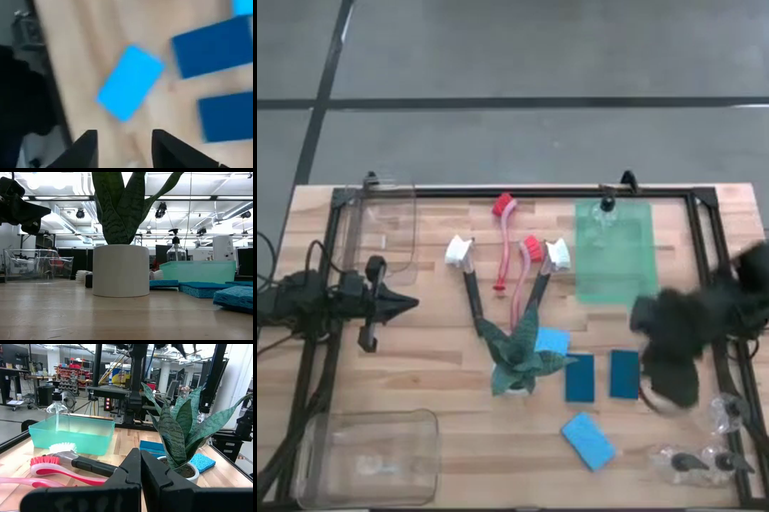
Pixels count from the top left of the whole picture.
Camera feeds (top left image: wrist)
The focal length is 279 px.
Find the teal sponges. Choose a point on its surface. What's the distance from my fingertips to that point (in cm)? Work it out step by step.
Where the fingertips would meet: at (132, 144), depth ≈ 10.9 cm
Teal sponges: at (243, 113), depth ≈ 37.5 cm
Ahead = object depth - fingertip depth = 37.5 - 10.9 = 26.6 cm
Right of the fingertips ≈ 17.7 cm
Down from the fingertips ≈ 0.3 cm
Straight-line distance = √(ahead² + right² + down²) = √(26.6² + 17.7² + 0.3²) = 32.0 cm
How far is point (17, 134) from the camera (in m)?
0.87
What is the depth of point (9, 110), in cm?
80.1
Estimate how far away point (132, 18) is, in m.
0.43
